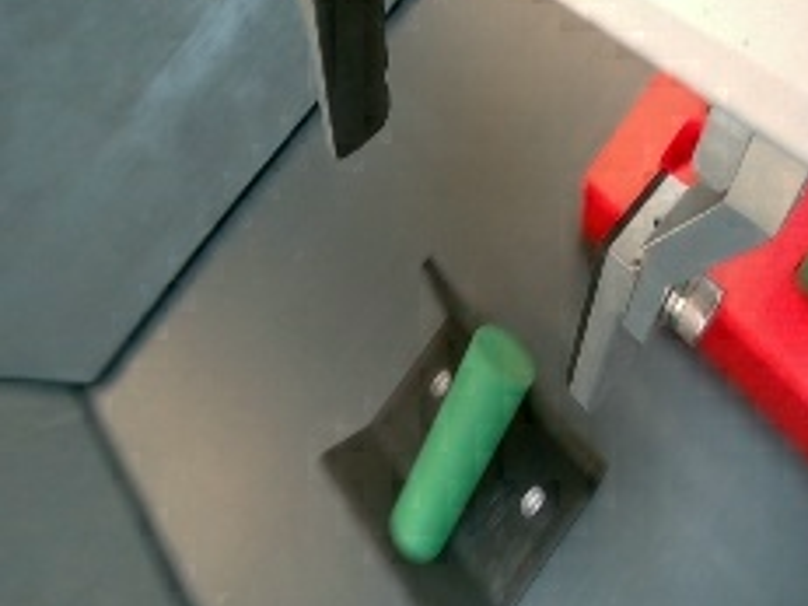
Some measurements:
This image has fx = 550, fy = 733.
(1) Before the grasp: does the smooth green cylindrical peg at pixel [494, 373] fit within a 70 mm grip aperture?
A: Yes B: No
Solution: A
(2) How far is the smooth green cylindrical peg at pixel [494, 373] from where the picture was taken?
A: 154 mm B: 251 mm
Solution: B
